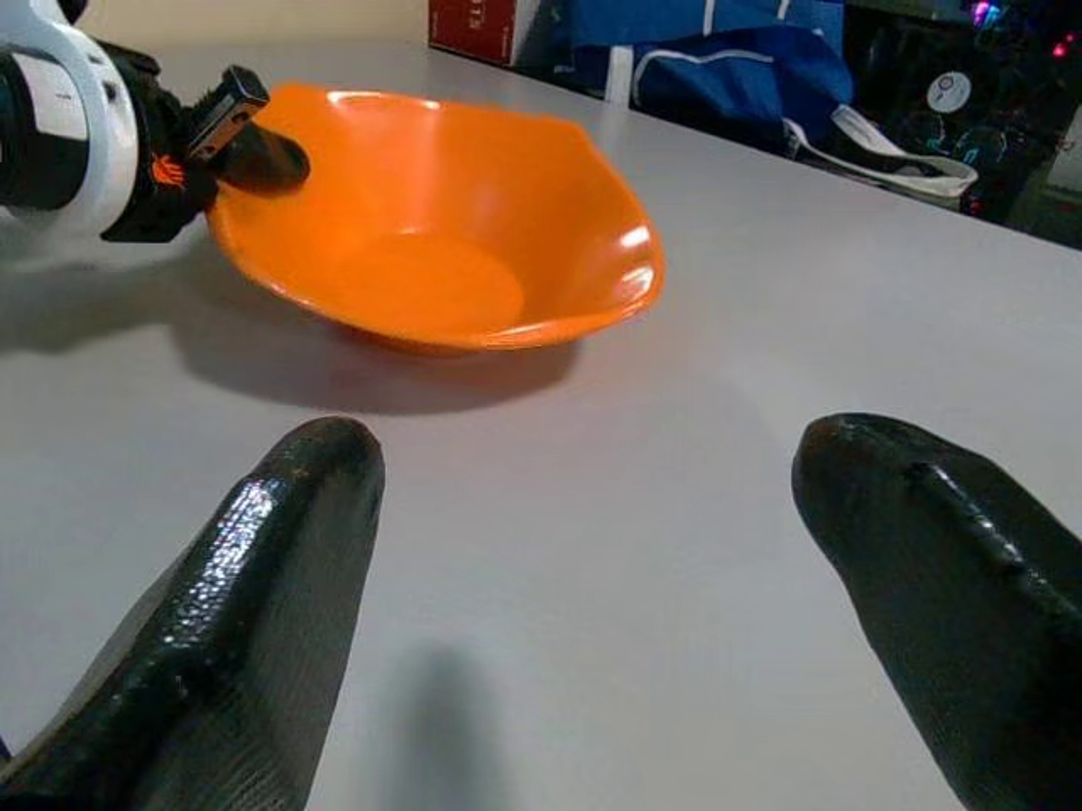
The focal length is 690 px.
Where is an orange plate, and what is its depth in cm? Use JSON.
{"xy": [448, 227], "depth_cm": 37.0}
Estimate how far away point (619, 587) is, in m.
0.202
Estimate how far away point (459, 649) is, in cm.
17.8
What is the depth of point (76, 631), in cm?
16.9
